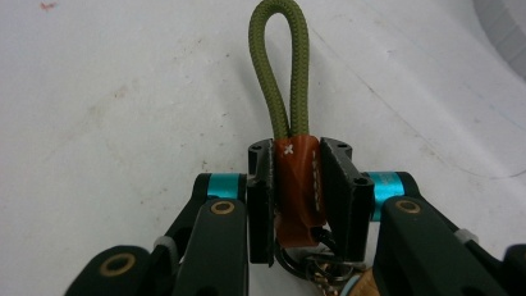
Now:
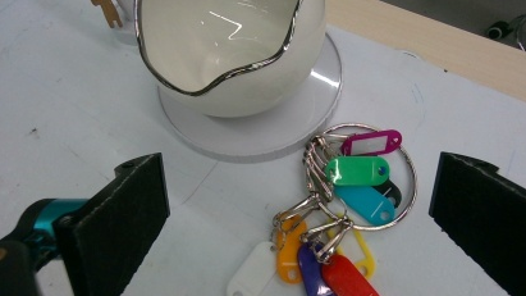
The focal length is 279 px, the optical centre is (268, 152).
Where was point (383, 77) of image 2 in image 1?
out of view
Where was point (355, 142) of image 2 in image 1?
out of view
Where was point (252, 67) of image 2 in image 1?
out of view
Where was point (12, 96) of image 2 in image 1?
out of view
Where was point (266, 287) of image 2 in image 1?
out of view
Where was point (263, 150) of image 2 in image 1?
out of view
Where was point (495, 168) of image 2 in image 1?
on the gripper
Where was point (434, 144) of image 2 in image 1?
out of view
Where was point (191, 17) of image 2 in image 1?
out of view
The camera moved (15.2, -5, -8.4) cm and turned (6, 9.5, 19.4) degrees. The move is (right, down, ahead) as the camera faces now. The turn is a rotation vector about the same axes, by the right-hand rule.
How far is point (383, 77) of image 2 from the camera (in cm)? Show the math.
Match in image 1: out of view, so can't triangulate
Depth ≈ 25.4 cm
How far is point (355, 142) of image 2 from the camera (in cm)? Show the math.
Match in image 1: out of view, so can't triangulate
Depth ≈ 21.8 cm
